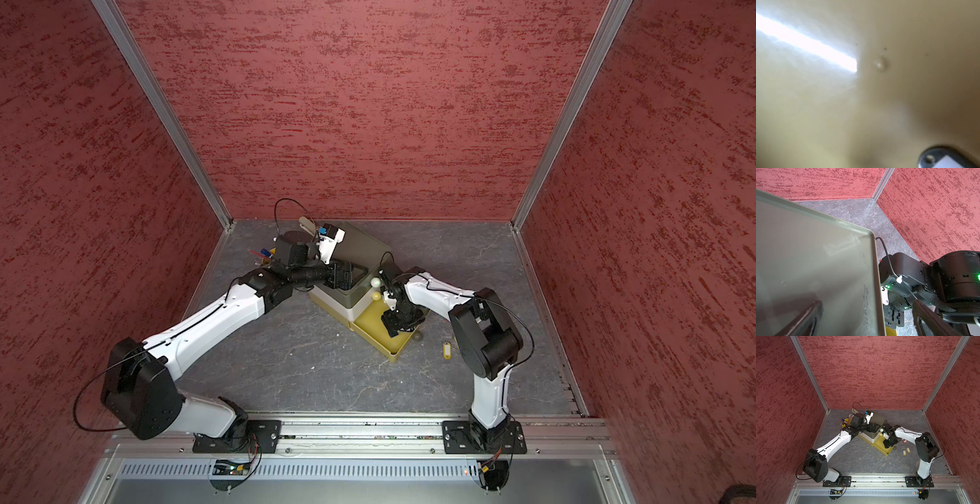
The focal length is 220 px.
Input: Estimate depth: the surface at (814, 85).
Output: 3.8 in
Input: Estimate depth: the surface at (779, 86).
Output: 4.0 in
Input: Estimate depth: the surface at (940, 45).
Output: 2.9 in
